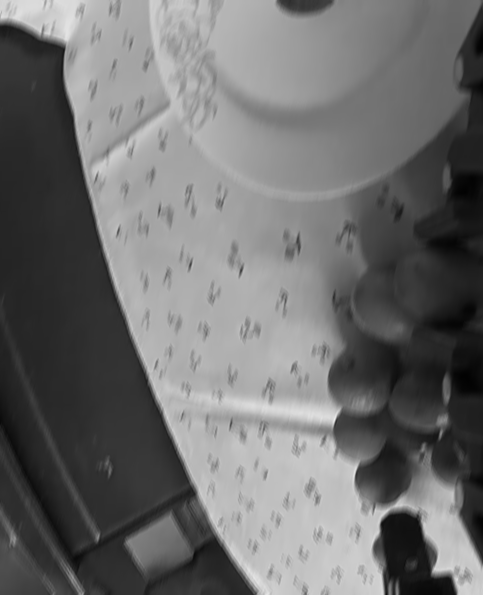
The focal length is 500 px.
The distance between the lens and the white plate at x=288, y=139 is 209 millimetres.
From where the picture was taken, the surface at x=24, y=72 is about 359 millimetres away.
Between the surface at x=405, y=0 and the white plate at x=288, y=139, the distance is 81 millimetres.
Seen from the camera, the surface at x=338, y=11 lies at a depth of 172 millimetres.
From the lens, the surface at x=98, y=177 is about 377 millimetres away.
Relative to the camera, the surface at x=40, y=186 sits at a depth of 372 millimetres.
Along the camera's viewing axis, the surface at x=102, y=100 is 345 millimetres out.
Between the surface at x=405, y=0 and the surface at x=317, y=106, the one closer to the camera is the surface at x=405, y=0.
